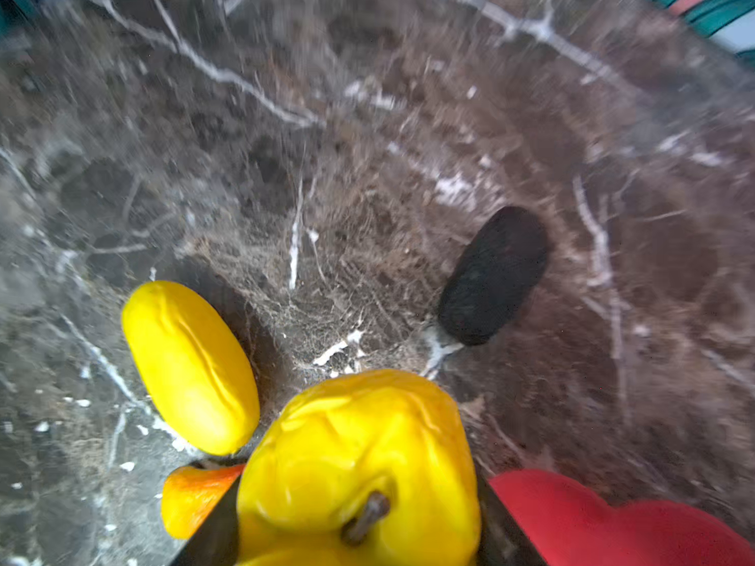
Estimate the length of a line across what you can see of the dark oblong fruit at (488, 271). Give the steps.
Actual size: about 4.5 cm
Edges: (463, 253), (525, 298)
Size in the image = sqrt((525 - 463)^2 + (298 - 253)^2) = 77 px
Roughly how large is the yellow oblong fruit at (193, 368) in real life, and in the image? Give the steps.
Actual size: about 10.9 cm
Edges: (151, 282), (235, 451)
Size in the image = sqrt((235 - 151)^2 + (451 - 282)^2) = 189 px
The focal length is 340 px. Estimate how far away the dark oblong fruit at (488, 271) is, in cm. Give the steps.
Distance = focal length * actual size / size in the image = 340 * 4.5 / 77 = 19.9 cm
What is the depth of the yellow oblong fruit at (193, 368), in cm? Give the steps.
Distance = focal length * actual size / size in the image = 340 * 10.9 / 189 = 19.6 cm
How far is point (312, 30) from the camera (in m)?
0.306
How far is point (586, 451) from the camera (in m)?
0.219
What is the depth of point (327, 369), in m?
0.238
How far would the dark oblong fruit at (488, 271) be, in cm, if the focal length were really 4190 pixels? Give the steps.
Distance = focal length * actual size / size in the image = 4190 * 4.5 / 77 = 244.9 cm
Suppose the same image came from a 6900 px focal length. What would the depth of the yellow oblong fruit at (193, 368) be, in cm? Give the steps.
Distance = focal length * actual size / size in the image = 6900 * 10.9 / 189 = 397.9 cm
